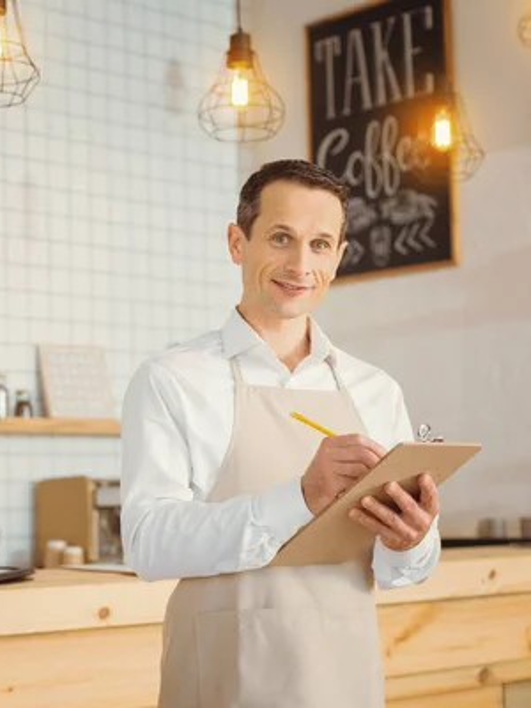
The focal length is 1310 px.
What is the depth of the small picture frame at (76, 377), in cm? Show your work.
Endpoints: (38, 381), (112, 381)
Actual span ≈ 29.6 cm
Span in the image = 112 − 38 = 74 px
Depth = focal length × actual span ÷ span in the image = 1310 × 29.6 ÷ 74 = 524.0 cm
